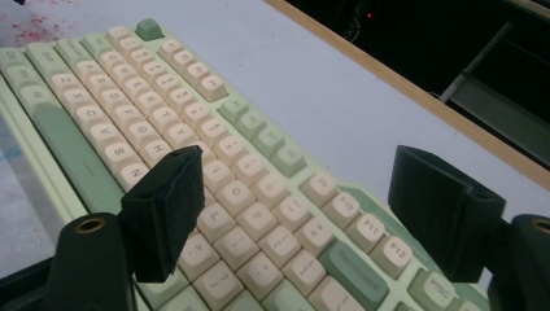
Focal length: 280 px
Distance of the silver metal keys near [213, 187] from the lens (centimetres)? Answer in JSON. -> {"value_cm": null}
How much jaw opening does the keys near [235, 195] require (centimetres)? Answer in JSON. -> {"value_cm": 1.6}
